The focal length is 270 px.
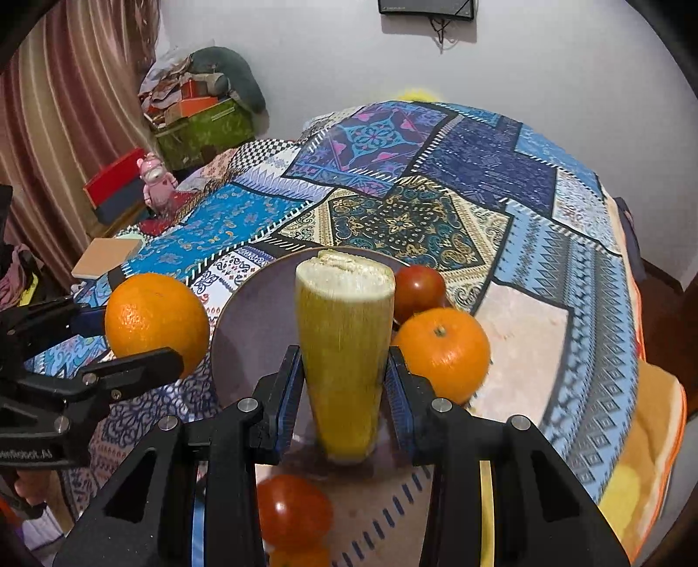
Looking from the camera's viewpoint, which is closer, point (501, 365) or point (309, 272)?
point (309, 272)

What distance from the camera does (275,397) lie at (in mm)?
81

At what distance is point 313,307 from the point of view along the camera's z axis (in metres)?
0.090

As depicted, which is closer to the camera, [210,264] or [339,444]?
[339,444]

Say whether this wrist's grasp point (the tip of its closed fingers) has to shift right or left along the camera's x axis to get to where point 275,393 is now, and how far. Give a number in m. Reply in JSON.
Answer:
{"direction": "left", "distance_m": 0.023}

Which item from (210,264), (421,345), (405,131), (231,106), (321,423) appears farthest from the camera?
(231,106)

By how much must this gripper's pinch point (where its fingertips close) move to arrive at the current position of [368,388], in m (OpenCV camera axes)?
(0.010, 0.003, -0.027)

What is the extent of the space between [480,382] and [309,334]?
11.9 cm

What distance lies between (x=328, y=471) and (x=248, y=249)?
0.753 ft

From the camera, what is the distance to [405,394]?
0.083 meters

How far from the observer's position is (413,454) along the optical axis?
66 millimetres

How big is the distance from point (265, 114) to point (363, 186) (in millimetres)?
1396

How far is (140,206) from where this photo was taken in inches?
29.75

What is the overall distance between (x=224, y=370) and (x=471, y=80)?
1.315 meters

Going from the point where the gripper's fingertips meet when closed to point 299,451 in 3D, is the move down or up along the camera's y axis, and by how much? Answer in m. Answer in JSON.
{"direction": "down", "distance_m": 0.061}

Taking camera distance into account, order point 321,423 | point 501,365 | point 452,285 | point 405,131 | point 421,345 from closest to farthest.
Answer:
point 321,423 < point 421,345 < point 501,365 < point 452,285 < point 405,131

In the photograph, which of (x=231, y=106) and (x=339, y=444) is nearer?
(x=339, y=444)

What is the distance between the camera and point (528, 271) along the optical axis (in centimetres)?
23.2

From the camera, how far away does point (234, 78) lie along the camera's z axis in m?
1.038

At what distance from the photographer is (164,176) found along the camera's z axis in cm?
72.9

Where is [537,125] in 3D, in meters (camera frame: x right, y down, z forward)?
(0.878, -0.731, 0.793)

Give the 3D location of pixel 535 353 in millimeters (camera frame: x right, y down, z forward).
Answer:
(157, 52, 173)

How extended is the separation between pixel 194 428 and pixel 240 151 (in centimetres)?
96.3

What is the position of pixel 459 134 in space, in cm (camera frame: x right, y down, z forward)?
(19.9, -26.1, 36.7)

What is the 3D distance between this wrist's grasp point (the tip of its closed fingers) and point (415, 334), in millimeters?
54

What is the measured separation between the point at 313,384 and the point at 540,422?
0.167m

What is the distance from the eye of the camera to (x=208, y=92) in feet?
3.429
